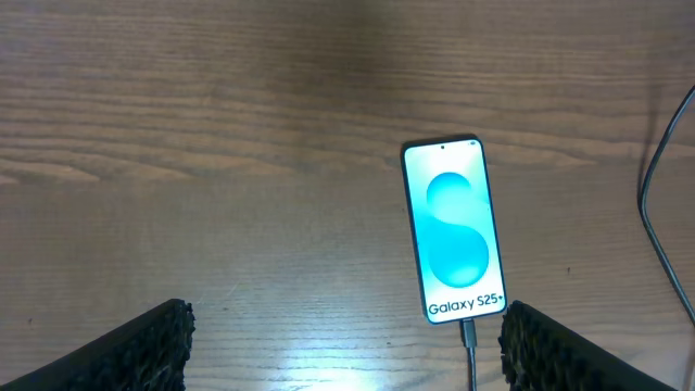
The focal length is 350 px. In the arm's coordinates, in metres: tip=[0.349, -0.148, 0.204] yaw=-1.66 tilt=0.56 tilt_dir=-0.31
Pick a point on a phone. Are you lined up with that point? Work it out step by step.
Phone: pixel (442, 162)
Where the gripper would land: (315, 256)
Gap right in the picture ≈ 0.110 m
Gap up in the picture ≈ 0.083 m
Picture right, in the arm's axes = (cos(yaw), sin(yaw)) = (cos(-1.66), sin(-1.66)) = (-0.089, -0.996)
Picture up, in the arm's axes = (-sin(yaw), cos(yaw)) = (0.996, -0.089)
Move = gap right × picture right + gap up × picture up = 0.110 × (-0.089, -0.996) + 0.083 × (0.996, -0.089) = (0.073, -0.117) m
Goal = tip + move = (0.349, -0.148) + (0.073, -0.117) = (0.422, -0.265) m
Distance to move = √(0.073² + (-0.117)²) = 0.138 m
Lined up (within 0.02 m)? 0.138 ≥ 0.02, so no
